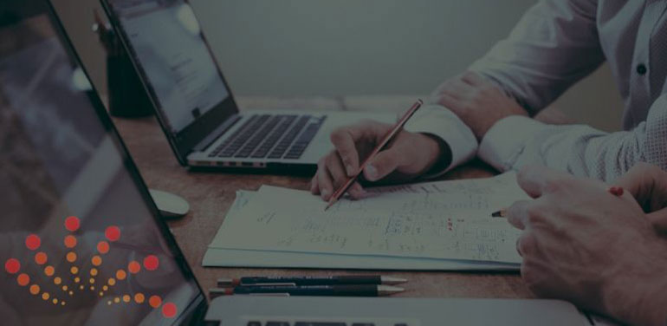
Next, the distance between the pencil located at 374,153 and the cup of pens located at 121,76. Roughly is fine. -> 41 centimetres
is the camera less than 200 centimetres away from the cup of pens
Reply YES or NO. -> YES
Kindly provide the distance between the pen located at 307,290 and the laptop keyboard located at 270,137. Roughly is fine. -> 37 centimetres
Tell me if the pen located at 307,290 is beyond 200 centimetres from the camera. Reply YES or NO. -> NO
